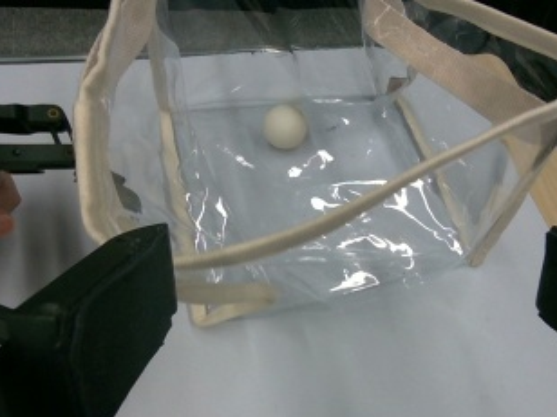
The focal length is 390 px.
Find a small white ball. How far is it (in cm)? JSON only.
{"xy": [286, 127], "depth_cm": 37.3}
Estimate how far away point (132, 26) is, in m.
0.200
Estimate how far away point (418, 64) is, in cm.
28.0
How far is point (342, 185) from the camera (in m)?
0.363
